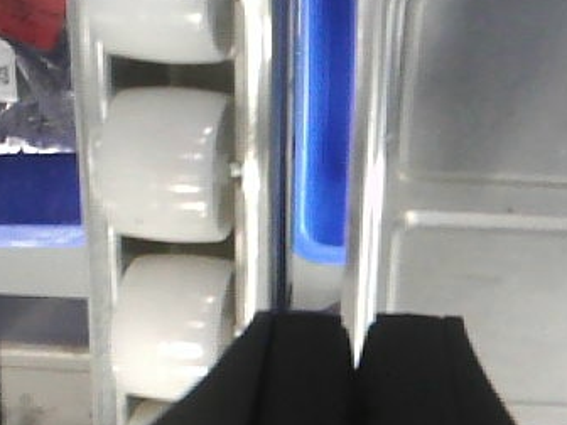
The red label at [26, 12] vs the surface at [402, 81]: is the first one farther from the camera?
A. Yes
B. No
A
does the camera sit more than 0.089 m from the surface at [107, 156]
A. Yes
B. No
A
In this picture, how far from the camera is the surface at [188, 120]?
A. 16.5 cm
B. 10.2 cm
A
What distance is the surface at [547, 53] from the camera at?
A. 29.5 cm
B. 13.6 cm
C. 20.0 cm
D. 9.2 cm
B
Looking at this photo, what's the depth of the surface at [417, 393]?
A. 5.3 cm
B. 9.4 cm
B
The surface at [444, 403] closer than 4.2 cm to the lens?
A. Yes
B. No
B
